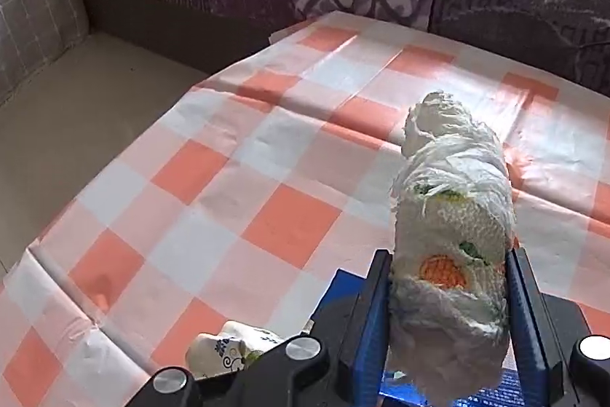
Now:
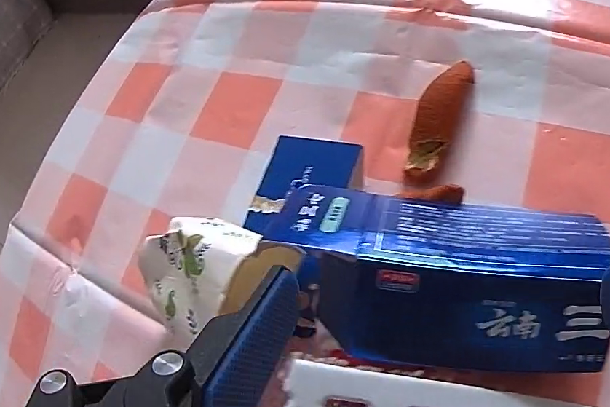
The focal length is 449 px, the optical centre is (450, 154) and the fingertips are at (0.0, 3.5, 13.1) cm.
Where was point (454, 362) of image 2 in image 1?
out of view
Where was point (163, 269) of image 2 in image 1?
[215, 368]
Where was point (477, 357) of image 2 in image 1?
out of view
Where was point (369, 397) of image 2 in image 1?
out of view
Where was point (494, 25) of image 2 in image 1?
[541, 203]
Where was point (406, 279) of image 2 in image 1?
out of view
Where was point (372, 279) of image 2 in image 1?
out of view
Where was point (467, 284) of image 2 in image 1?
out of view
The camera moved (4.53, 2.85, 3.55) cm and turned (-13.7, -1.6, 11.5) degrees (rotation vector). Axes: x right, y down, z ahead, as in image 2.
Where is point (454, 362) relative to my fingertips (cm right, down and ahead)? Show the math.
Same point in image 1: out of view, so can't triangulate
Depth ≈ 15.3 cm
Right of the camera ≈ 0.1 cm
Down from the camera ≈ 7.6 cm
Offset = (right, down, depth) − fingertips = (0.1, 7.6, 15.3) − (0.0, 3.5, 13.1) = (0.1, 4.1, 2.2) cm
Would closing now pinch that exact spot? no
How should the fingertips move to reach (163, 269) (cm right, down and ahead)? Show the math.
Same point in image 1: (215, 368)
Lens distortion: too large to triangulate
Depth ≈ 18.3 cm
Right of the camera ≈ -14.1 cm
Down from the camera ≈ 5.6 cm
Offset = (right, down, depth) − fingertips = (-14.1, 5.6, 18.3) − (0.0, 3.5, 13.1) = (-14.1, 2.1, 5.2) cm
Would closing now pinch that exact spot? no
